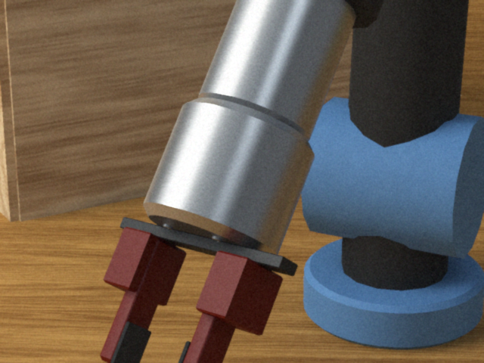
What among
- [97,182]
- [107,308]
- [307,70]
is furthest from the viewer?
[97,182]

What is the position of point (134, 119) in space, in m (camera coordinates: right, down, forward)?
(-0.096, -0.056, 1.178)

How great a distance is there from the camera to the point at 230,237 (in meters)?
0.61

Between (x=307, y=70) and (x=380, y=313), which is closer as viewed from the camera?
(x=307, y=70)

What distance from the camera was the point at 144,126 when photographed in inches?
46.66

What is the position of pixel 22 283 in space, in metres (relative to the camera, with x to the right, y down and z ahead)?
(-0.173, 0.081, 1.041)

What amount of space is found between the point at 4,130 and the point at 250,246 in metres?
0.55

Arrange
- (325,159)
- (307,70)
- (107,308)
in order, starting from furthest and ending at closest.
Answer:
1. (107,308)
2. (325,159)
3. (307,70)

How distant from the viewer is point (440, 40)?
89.5 centimetres

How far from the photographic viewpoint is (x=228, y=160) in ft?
2.01

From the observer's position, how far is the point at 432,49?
0.90 meters

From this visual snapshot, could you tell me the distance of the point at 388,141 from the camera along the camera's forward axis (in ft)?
3.00

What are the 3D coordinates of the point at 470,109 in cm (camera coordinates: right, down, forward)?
(24.9, -7.9, 144.3)

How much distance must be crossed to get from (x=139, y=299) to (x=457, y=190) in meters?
0.33

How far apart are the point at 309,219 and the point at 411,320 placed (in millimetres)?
102

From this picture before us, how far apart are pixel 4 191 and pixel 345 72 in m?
0.35

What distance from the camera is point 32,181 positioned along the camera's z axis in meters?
1.15

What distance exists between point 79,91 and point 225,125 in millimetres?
544

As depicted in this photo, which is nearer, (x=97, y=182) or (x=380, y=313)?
(x=380, y=313)

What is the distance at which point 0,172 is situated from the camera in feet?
3.79

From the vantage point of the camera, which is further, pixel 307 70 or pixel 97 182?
pixel 97 182

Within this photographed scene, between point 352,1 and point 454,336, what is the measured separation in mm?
370

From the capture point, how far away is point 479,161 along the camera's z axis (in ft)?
3.10
